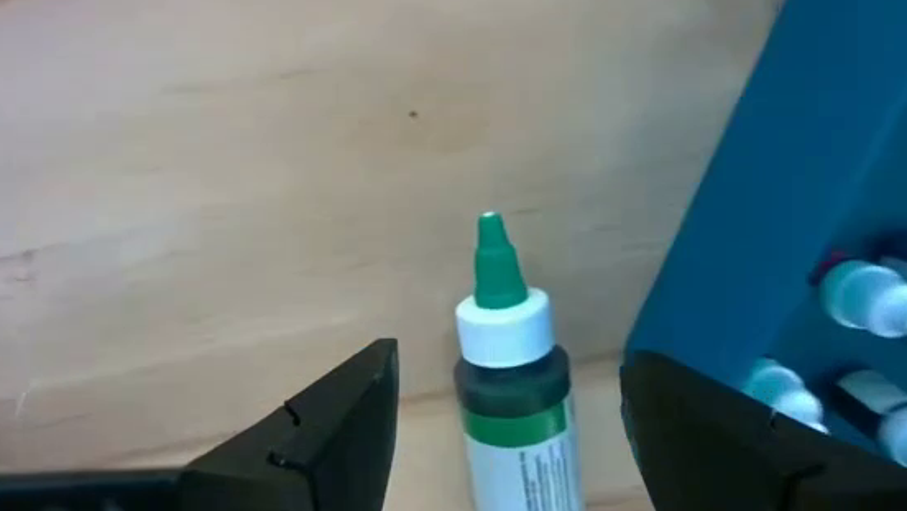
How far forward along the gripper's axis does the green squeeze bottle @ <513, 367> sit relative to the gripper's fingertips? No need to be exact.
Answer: approximately 3 centimetres
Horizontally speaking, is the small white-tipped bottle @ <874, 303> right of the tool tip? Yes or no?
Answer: yes
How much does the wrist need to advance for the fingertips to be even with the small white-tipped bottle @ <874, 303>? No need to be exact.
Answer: approximately 3 centimetres
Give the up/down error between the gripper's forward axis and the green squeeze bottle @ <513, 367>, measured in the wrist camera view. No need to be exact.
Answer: 2 centimetres down
